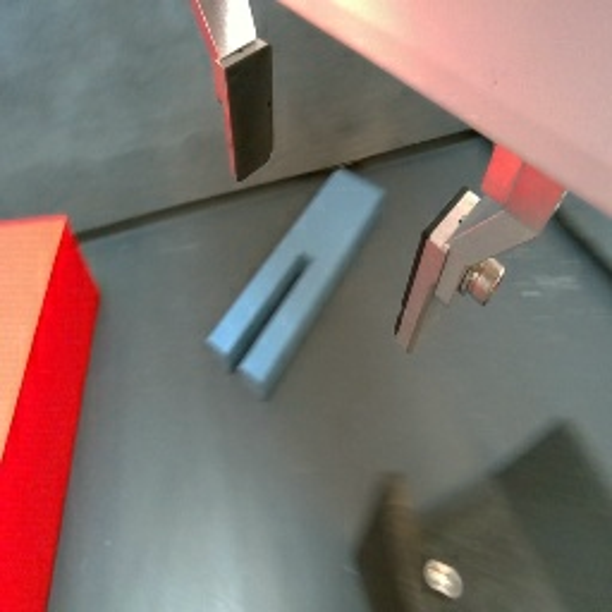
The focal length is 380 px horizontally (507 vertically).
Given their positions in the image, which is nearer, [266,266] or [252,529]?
[252,529]

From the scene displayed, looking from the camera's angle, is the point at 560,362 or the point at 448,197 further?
the point at 448,197

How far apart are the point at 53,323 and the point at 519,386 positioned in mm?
260

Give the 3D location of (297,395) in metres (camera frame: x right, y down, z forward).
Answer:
(-0.001, 0.038, 0.215)

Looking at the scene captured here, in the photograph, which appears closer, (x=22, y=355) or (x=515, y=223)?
(x=515, y=223)

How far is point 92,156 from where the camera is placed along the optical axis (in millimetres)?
264

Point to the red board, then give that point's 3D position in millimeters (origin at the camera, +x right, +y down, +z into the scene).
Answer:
[44,407], at (-121, 35, 175)

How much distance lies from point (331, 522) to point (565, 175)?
15.7 cm

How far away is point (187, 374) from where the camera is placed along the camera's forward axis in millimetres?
222

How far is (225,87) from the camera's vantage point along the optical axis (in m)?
0.14

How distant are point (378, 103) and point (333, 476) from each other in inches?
9.10

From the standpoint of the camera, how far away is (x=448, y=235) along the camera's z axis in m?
0.11

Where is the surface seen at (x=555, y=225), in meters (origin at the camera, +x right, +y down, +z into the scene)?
(0.199, -0.048, 0.288)

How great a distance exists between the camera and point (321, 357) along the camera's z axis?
228mm

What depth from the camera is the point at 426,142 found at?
329mm

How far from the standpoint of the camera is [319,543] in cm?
17.8

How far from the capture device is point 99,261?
26.5 cm

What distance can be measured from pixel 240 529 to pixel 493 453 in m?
0.14
